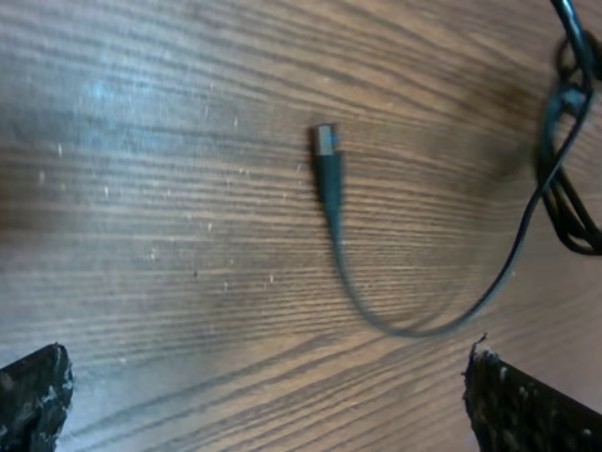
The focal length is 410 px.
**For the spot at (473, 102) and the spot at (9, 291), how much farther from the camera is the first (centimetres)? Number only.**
11.5

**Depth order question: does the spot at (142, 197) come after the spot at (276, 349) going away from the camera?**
No.

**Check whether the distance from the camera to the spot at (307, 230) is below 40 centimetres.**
Yes.

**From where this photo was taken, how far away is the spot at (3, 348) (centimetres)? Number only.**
12.8

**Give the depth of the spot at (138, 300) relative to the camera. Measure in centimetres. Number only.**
15.1

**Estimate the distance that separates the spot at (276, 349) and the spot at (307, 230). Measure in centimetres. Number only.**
5.8

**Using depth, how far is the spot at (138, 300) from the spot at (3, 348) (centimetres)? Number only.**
4.5

